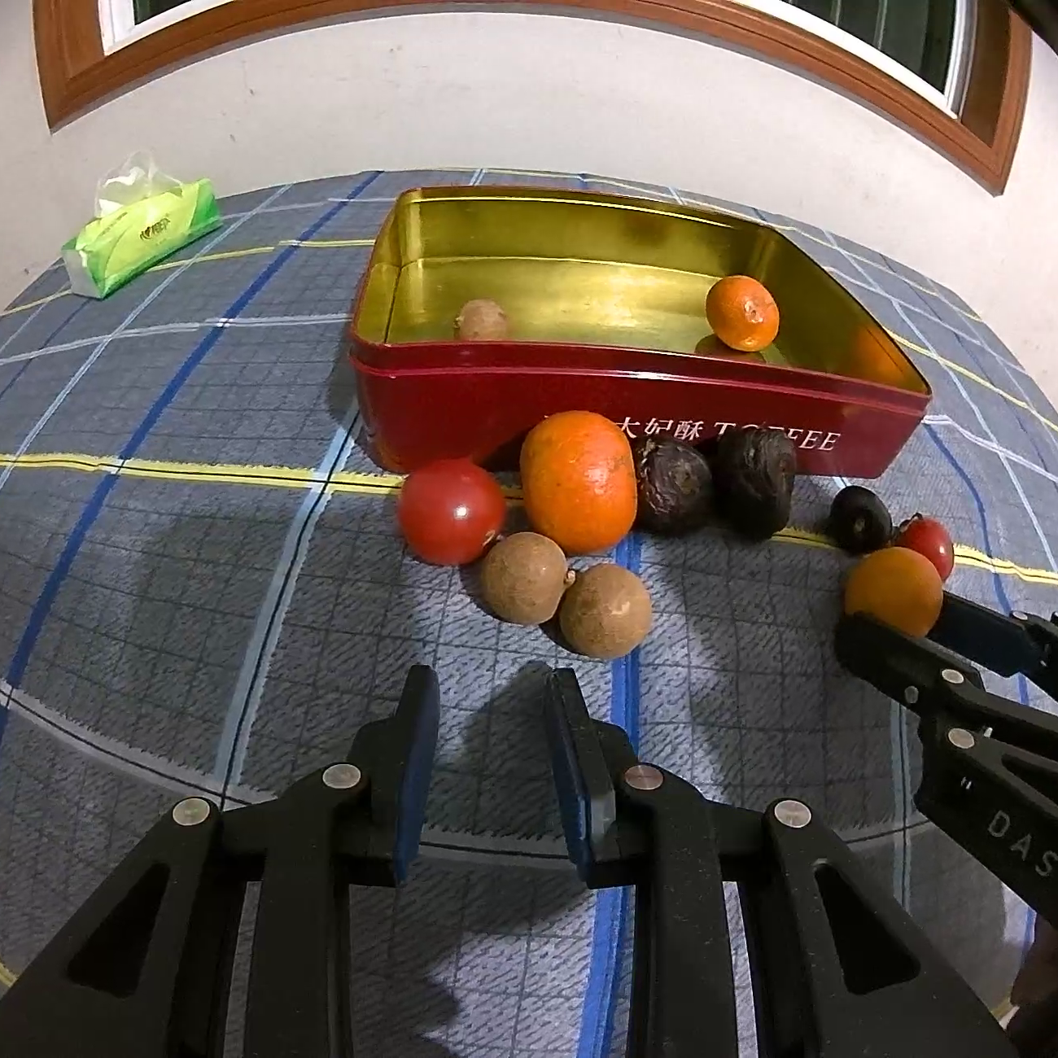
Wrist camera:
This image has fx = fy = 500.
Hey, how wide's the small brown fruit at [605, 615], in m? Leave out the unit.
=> 0.023
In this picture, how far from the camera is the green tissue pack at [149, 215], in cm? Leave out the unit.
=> 26.8
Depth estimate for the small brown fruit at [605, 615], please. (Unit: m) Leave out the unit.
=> 0.120
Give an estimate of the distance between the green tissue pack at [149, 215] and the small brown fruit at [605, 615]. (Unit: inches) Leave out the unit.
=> 17.7
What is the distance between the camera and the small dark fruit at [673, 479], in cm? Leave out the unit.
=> 14.4
